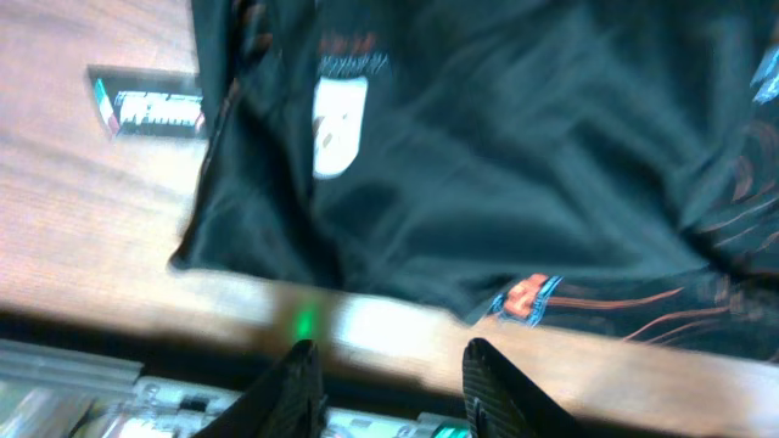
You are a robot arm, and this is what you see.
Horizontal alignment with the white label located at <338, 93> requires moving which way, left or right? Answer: left
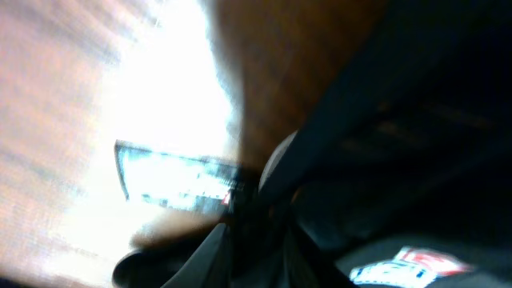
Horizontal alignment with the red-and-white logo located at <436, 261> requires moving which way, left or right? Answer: right
